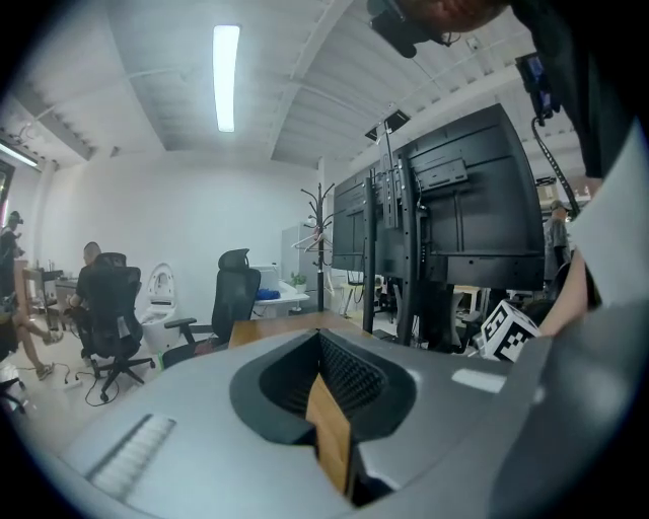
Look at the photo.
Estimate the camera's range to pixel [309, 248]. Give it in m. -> 1.12 meters
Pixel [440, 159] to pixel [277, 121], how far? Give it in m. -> 1.91 meters
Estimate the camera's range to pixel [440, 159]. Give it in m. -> 0.41 meters
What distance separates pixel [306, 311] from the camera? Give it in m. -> 1.60 meters
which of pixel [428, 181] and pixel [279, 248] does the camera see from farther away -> pixel [279, 248]
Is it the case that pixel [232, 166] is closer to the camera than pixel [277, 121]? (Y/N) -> N
